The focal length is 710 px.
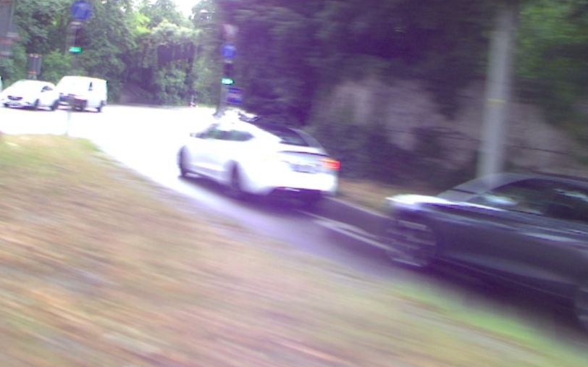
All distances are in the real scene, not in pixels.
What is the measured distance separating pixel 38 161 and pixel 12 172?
177 cm

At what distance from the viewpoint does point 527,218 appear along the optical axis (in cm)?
793

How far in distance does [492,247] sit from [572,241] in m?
0.88

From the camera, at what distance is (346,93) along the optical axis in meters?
18.2

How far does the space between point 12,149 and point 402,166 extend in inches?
362

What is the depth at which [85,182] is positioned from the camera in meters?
10.5

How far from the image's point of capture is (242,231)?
8.82 m

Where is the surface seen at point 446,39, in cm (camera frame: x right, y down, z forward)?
(377, -348, 1796)

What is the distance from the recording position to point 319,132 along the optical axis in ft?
61.9

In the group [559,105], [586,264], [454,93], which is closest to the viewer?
[586,264]

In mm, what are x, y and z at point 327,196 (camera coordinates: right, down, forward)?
(582, 207, 13196)

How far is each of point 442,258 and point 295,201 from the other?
5617mm

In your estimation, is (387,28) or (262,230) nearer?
(262,230)

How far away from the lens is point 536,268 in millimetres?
7750

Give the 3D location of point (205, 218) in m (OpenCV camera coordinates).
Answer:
(-1.14, 0.43, 9.14)

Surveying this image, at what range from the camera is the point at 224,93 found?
1160 inches

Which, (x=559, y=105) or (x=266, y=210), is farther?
(x=559, y=105)

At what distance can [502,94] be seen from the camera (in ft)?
49.5

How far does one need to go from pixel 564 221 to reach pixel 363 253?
2906 mm

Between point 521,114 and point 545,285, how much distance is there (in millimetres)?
9734

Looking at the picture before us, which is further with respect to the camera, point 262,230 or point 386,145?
point 386,145

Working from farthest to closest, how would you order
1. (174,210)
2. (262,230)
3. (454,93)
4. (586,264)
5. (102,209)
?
(454,93)
(262,230)
(174,210)
(102,209)
(586,264)

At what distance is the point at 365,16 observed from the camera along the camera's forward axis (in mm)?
17011
